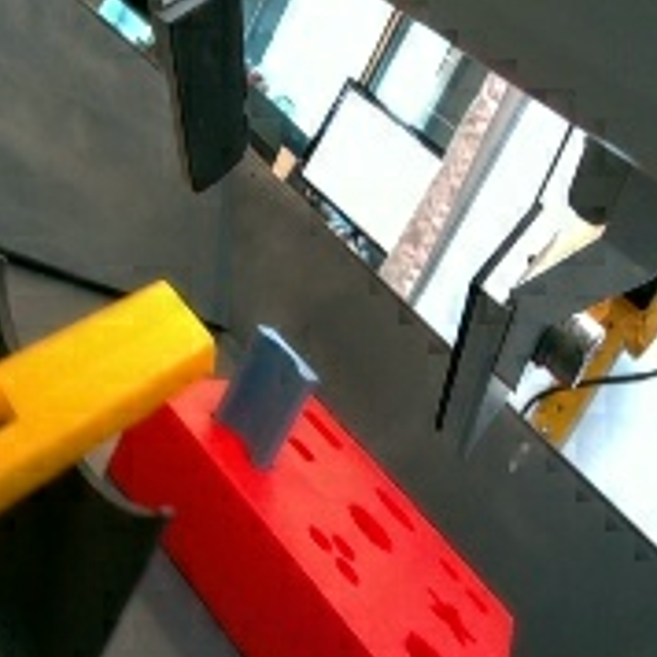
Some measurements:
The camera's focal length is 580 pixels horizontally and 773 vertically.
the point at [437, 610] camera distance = 375 mm.
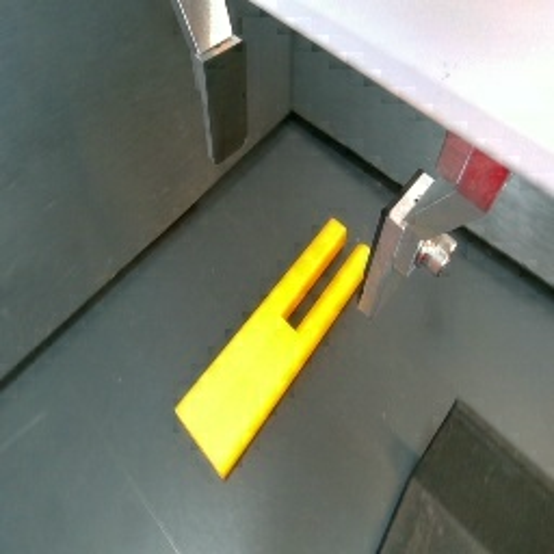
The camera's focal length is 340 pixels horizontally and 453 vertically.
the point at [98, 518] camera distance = 179 mm.
